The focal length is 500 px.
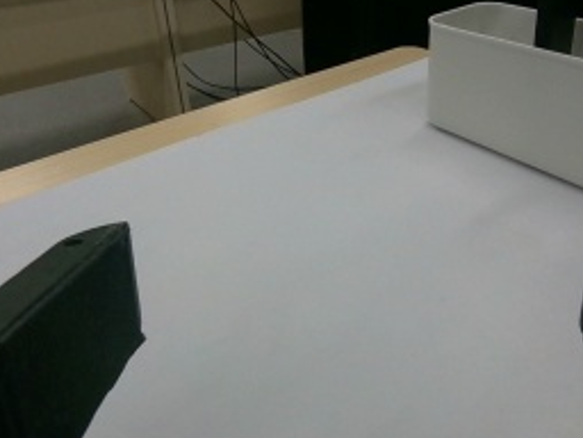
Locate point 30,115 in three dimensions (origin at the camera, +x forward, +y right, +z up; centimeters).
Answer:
(214.0, -109.9, 44.0)

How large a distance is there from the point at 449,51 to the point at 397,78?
0.171 m

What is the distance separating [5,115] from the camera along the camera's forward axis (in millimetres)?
2145

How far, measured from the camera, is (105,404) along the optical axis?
23.5cm

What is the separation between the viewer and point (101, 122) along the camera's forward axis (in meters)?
2.072

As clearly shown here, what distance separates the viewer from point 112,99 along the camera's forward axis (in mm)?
2257

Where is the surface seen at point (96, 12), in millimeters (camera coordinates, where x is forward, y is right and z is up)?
(1520, -590, 628)

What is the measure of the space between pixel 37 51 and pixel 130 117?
62.8cm

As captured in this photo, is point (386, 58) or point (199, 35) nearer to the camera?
point (386, 58)

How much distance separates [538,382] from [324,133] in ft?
0.936

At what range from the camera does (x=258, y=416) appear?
227 millimetres

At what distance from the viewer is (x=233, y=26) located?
1.742 metres

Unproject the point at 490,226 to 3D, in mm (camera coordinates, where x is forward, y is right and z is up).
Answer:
(332, 137, -5)

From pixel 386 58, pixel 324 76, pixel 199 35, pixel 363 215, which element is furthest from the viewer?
pixel 199 35

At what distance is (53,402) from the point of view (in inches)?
2.78

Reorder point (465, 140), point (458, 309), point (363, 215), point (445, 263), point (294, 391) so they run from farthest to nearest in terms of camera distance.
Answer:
1. point (465, 140)
2. point (363, 215)
3. point (445, 263)
4. point (458, 309)
5. point (294, 391)

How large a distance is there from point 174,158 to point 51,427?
37.0 centimetres

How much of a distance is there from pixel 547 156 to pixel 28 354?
1.258 ft

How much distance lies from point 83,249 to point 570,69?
0.346 m

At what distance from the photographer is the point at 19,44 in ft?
4.769

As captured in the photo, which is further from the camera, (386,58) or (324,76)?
(386,58)

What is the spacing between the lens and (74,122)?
2076 mm

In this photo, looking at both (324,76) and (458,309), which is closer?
(458,309)
